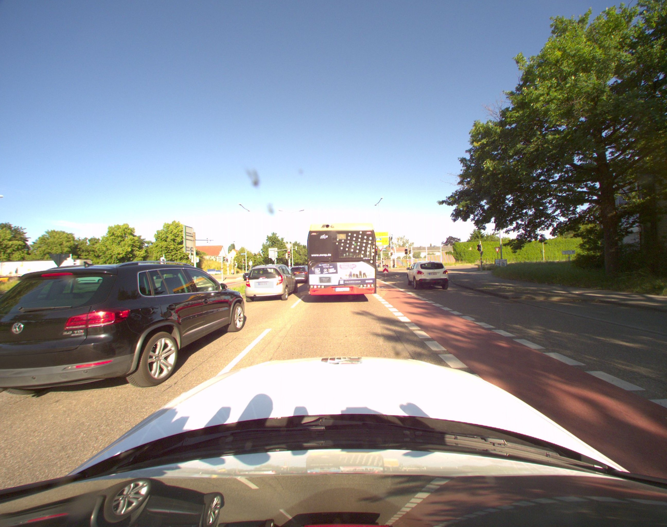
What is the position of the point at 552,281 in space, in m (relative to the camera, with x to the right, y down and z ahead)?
(11.20, 0.99, 13.07)

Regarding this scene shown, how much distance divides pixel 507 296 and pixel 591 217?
11.6 meters

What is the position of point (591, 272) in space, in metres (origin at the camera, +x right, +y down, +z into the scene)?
(11.69, 0.50, 11.53)

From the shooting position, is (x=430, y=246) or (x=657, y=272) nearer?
(x=657, y=272)

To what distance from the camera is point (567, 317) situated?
22.1ft

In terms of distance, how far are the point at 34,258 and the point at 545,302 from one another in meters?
82.8

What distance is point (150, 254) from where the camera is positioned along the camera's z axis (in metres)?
61.5

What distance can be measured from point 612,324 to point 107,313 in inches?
379

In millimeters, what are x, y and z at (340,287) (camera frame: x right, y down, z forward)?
(92, 940, 9238)

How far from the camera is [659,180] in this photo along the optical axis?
46.1ft

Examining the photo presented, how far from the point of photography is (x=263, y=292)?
10.4 m

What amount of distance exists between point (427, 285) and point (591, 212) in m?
11.8

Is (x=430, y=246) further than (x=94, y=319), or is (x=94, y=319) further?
(x=430, y=246)

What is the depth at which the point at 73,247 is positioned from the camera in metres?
56.8

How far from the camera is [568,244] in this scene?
67.4m

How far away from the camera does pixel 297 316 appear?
7436 mm

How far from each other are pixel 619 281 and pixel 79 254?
8641cm

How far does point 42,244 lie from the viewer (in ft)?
178

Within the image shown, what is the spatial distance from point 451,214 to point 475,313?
8.77 meters

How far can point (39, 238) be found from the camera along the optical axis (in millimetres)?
63065

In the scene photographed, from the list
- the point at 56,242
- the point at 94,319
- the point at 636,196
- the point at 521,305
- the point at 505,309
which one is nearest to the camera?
the point at 94,319

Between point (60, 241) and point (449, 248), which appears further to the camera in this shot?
point (449, 248)

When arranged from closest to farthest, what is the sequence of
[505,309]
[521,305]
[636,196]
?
[505,309]
[521,305]
[636,196]
